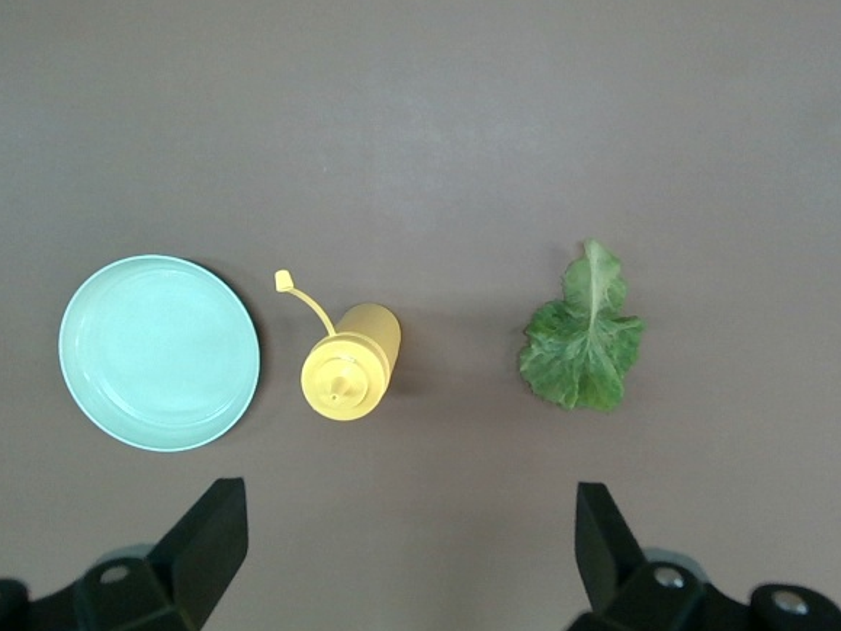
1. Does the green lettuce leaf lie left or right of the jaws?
right
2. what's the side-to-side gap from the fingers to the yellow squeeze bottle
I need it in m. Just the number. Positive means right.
-0.06
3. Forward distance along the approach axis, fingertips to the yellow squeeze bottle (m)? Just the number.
0.23
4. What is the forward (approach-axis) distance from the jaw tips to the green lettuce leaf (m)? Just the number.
0.39
